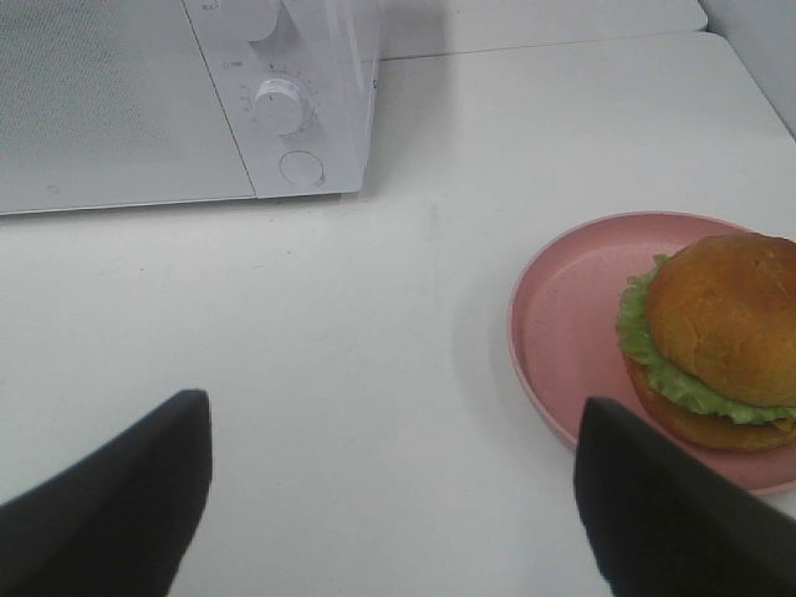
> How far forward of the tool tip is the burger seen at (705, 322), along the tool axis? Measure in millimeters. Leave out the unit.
175
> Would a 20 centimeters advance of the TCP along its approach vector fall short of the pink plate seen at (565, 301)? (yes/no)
yes
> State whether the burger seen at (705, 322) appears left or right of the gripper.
right
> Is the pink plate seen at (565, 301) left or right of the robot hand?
right
